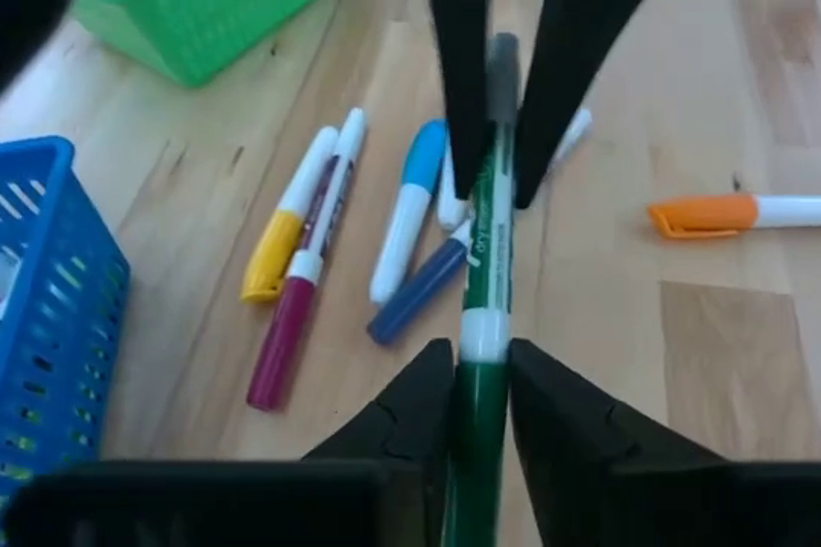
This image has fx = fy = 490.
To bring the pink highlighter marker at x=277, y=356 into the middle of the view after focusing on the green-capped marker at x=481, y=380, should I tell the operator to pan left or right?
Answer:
left
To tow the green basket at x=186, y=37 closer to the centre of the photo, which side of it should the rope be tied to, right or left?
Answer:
right
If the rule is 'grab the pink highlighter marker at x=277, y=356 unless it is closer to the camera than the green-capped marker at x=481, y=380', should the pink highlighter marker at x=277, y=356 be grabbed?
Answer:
yes
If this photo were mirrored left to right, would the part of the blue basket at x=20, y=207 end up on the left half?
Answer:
no
